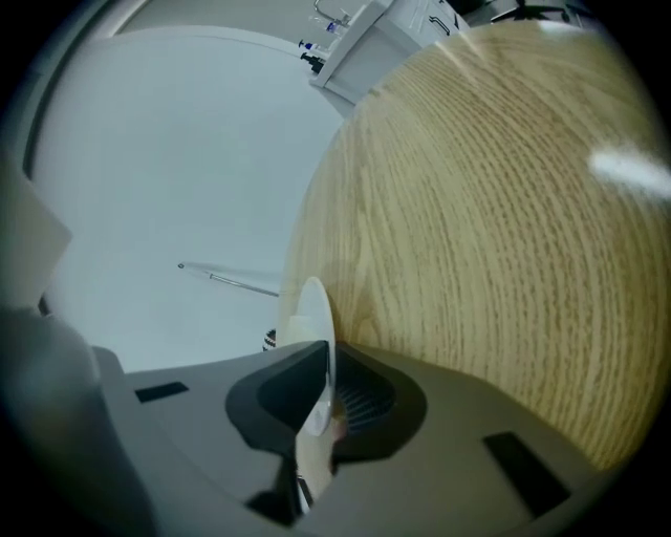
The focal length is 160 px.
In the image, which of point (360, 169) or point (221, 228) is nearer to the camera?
point (360, 169)

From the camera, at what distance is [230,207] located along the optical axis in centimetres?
58.9

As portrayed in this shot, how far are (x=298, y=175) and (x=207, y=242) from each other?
0.512 meters

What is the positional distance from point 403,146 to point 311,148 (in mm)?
705

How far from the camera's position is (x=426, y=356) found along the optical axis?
61mm

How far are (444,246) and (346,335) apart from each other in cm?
10.0

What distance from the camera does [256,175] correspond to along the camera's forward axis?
58.3 centimetres

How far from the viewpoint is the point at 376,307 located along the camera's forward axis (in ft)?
0.317

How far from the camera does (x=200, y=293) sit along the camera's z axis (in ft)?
2.154

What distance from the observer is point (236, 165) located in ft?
1.752

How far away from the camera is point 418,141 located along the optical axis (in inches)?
3.23

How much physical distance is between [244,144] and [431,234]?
0.783m

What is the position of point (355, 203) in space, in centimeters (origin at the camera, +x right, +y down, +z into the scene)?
(2.0, -5.8, 14.3)

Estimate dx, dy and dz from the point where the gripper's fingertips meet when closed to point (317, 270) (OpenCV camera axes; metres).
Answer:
(-0.015, -0.047, 0.093)

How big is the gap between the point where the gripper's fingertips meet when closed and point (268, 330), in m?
0.947

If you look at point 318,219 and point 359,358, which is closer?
point 359,358

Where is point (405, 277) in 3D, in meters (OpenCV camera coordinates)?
(0.038, 0.007, 0.081)

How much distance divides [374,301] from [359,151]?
0.163m

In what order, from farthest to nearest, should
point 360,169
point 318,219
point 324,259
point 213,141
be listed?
point 213,141
point 318,219
point 324,259
point 360,169

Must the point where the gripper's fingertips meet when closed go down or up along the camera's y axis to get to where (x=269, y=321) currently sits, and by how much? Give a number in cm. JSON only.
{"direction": "down", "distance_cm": 27.9}

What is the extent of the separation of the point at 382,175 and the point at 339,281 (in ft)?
0.325

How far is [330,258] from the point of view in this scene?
0.566ft

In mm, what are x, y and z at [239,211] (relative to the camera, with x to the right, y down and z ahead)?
(-414, -234, 610)

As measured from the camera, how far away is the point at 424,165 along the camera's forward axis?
78mm

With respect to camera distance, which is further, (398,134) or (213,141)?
(213,141)

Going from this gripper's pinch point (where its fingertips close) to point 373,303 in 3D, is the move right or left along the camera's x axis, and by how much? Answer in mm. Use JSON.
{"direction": "right", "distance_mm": 32}

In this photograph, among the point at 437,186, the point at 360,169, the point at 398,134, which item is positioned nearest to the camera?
the point at 437,186
